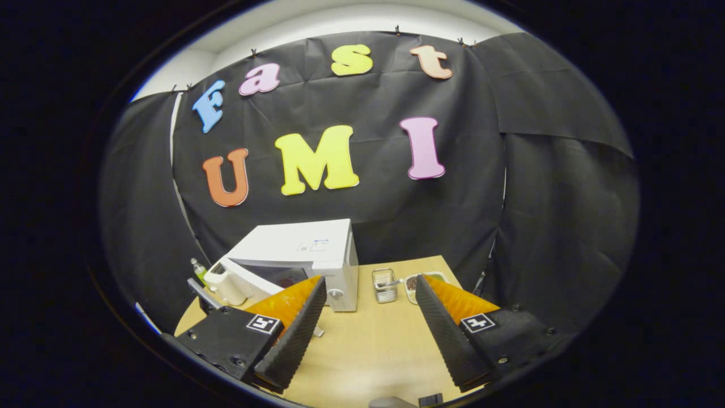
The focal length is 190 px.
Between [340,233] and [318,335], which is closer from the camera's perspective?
[318,335]

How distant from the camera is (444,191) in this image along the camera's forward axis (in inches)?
30.47

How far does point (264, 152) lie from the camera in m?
0.702

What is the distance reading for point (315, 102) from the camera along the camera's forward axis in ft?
2.118

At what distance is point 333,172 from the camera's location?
76.3 centimetres

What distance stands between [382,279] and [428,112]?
0.807 m

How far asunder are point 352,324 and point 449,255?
682 mm

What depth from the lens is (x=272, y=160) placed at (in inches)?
28.36

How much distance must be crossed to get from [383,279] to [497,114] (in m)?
1.054

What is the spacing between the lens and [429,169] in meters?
0.742

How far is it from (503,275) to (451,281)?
583mm

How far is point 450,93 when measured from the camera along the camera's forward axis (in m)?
0.609

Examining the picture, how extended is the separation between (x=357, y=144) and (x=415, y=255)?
2.207 ft

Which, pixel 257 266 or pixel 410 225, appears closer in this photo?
pixel 257 266

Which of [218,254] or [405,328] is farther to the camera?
[218,254]

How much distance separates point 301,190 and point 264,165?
0.229m

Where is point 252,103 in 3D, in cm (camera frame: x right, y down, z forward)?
(-54.3, -57.8, 59.9)

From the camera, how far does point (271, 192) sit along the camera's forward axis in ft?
2.511

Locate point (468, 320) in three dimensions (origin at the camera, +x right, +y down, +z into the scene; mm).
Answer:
(54, 66, 64)

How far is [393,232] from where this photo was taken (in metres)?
0.837

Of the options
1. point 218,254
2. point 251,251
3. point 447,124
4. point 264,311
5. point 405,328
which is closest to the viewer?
point 264,311

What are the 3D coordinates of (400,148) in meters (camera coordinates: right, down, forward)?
(0.155, -0.290, 0.722)

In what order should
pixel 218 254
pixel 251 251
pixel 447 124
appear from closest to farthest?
pixel 251 251
pixel 447 124
pixel 218 254
